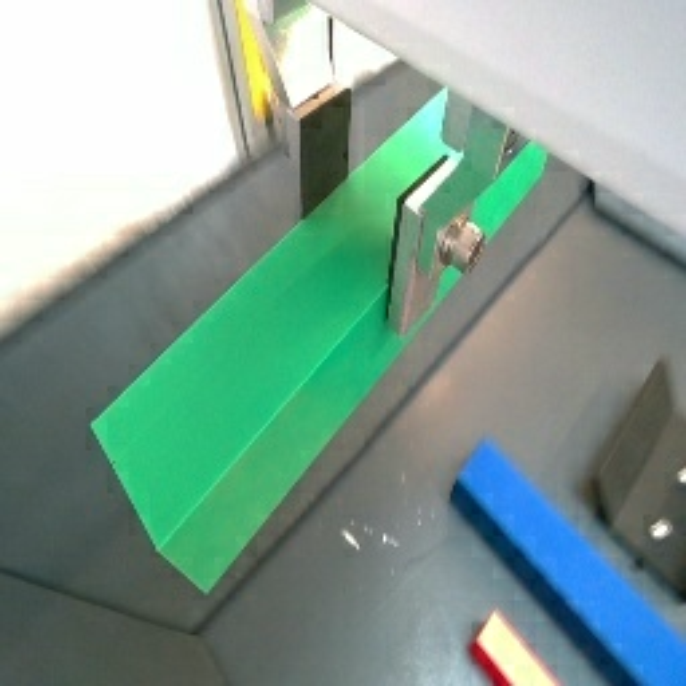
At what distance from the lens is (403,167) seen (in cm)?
17.5

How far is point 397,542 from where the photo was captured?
339 millimetres

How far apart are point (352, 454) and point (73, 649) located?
0.220 meters

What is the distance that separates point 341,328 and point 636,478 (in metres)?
0.333

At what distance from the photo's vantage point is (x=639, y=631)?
10.59 inches

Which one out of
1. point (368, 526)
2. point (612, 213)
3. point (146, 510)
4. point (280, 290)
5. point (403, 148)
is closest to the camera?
point (146, 510)

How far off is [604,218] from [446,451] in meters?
0.319

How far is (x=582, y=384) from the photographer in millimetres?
397

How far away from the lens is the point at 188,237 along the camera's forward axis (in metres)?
0.310

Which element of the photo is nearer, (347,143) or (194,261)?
(347,143)

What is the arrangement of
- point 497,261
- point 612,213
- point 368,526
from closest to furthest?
point 368,526 < point 497,261 < point 612,213

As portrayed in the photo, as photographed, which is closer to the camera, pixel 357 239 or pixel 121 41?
pixel 357 239

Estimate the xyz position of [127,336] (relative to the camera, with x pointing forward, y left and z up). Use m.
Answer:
(0.291, 0.145, 0.005)

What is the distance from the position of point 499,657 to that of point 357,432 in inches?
6.43

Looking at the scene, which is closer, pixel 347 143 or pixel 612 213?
pixel 347 143

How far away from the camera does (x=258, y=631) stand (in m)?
0.313

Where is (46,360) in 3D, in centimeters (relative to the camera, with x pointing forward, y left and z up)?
(26.9, 18.6, -0.7)

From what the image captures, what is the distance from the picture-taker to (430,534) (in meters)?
0.340

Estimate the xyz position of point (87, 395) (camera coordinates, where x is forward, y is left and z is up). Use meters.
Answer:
(0.279, 0.166, -0.025)

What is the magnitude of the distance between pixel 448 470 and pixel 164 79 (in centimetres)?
33.0

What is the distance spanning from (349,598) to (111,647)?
16.3cm

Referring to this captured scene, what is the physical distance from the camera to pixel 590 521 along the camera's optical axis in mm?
339

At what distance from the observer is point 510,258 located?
45.6 centimetres
